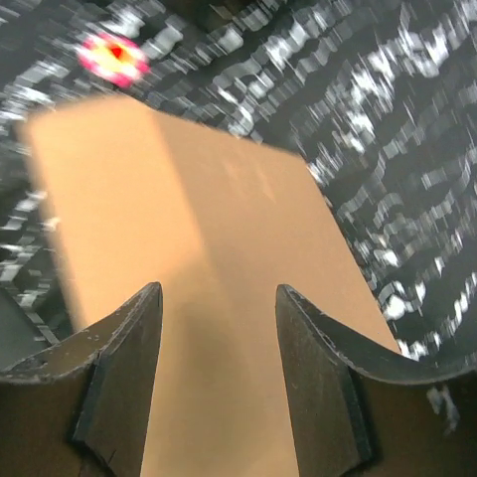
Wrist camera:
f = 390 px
The plush flower: left or right of the hand?
Left.

How far is the cardboard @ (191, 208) beyond where the jaws currently end, along the gripper axis (m)?
0.051 meters.

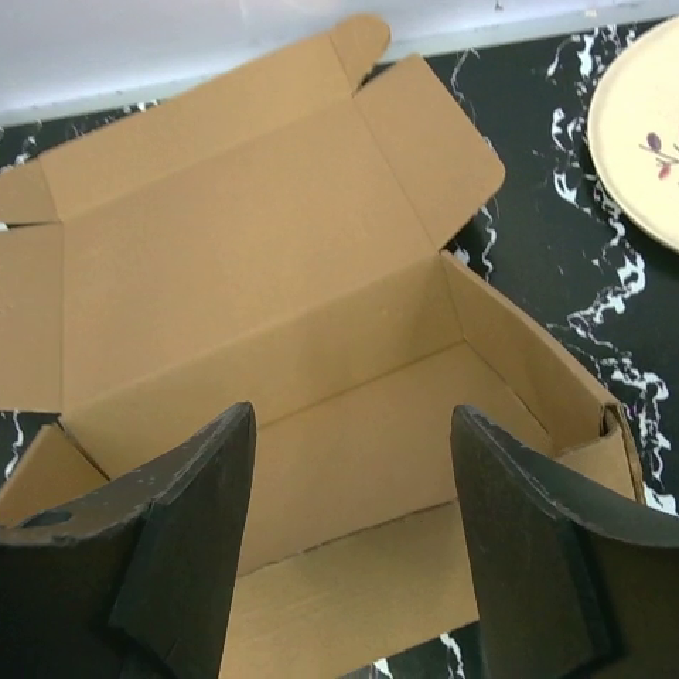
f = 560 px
The cardboard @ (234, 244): left or right of the hand?
Left.

How far is the cardboard beyond where the jaws currently end, along the gripper axis (m)?
0.196 meters.

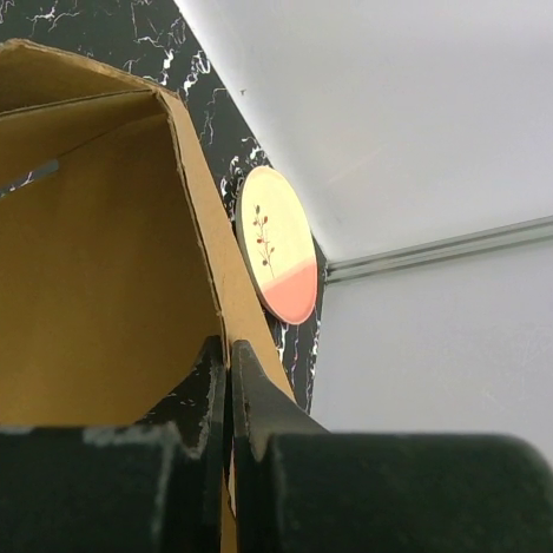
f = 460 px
The cardboard @ (58, 303): left or right of the hand?
Left.

How far is the cardboard @ (58, 303) beyond where the jaws currently end, along the gripper axis (m)?
0.040 meters.

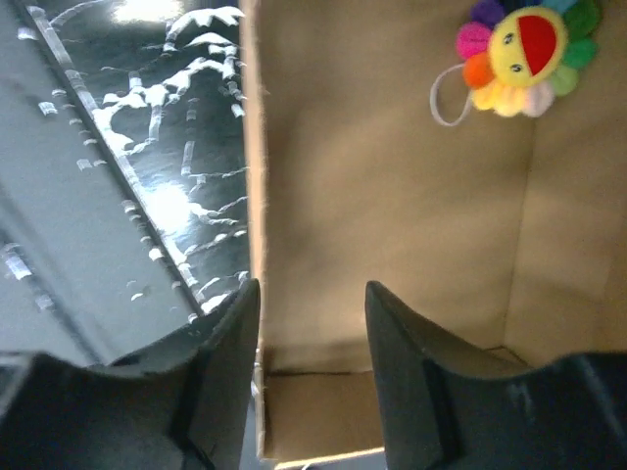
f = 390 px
The cardboard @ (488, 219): left or right of the hand?
Right.

How far is the plush flower beyond where the jaws currently end, along the gripper axis (m)?
0.121 meters.

